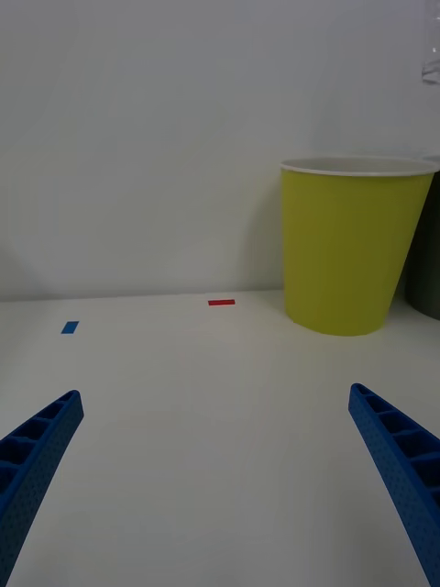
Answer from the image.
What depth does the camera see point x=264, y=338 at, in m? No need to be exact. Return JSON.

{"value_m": 0.51}

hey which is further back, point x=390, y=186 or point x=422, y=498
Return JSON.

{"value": "point x=390, y=186"}

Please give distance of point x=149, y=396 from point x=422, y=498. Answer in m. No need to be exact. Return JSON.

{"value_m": 0.33}

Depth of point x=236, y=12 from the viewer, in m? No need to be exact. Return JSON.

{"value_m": 0.49}

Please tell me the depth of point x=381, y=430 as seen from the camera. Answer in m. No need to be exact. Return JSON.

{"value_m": 0.13}

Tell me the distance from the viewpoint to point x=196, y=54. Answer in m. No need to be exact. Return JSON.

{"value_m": 0.51}

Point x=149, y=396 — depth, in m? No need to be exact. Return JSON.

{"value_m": 0.40}

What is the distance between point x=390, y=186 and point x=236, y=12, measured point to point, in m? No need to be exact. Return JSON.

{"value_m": 0.33}

